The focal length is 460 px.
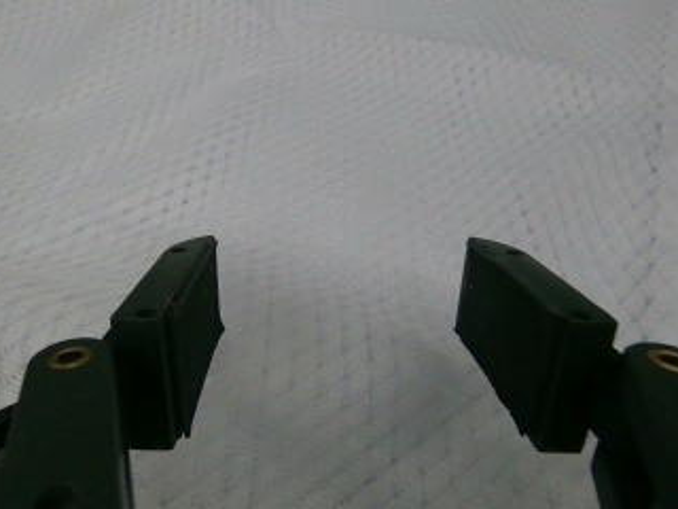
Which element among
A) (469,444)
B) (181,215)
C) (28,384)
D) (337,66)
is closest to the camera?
(28,384)

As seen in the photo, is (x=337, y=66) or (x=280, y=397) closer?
(x=280, y=397)

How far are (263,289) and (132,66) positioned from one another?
0.16 m

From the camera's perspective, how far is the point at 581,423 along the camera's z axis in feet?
0.26

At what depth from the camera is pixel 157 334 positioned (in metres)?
0.07

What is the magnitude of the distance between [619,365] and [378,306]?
87 millimetres

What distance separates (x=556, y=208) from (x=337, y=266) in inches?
3.51

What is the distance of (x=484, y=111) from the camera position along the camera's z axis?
0.22 metres

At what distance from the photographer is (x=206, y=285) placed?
0.314 ft

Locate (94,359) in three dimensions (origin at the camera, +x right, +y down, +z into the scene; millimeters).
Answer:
(-37, 16, 66)

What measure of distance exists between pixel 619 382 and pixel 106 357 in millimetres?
76

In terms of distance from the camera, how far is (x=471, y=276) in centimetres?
10.4

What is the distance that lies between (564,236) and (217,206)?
13.3 centimetres

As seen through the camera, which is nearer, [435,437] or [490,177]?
[435,437]

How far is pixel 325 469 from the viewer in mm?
122

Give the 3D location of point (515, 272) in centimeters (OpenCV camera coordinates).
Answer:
(3.3, 0.3, 8.9)

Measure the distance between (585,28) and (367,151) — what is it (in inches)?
6.41

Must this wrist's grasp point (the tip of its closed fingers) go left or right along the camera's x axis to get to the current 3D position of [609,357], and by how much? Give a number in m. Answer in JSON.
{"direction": "right", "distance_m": 0.043}

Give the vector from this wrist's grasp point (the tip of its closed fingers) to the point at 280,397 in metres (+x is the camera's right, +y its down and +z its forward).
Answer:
(-0.016, 0.035, 0.021)

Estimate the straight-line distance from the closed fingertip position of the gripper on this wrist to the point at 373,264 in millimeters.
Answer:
56

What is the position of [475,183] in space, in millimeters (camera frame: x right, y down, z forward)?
(56, -29, 194)

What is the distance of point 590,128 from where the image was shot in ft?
0.70

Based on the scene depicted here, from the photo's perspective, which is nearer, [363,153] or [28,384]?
[28,384]

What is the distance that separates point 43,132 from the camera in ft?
0.69

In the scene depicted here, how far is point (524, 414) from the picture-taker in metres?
0.08

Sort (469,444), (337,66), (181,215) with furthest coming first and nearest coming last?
(337,66), (181,215), (469,444)

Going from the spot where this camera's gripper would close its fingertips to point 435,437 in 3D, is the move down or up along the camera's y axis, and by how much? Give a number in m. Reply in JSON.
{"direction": "down", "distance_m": 0.044}
